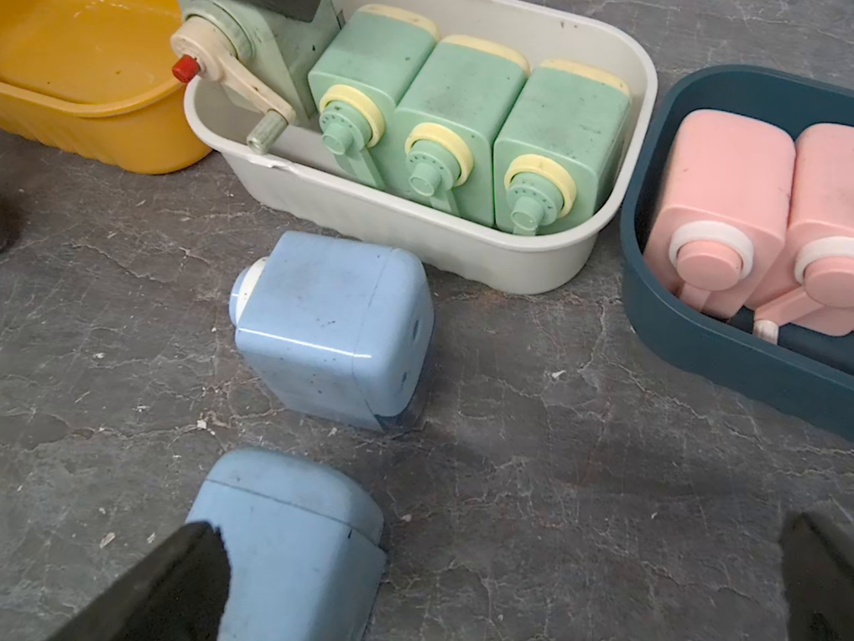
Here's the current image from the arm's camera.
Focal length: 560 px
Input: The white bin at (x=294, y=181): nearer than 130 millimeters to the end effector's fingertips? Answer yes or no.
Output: No
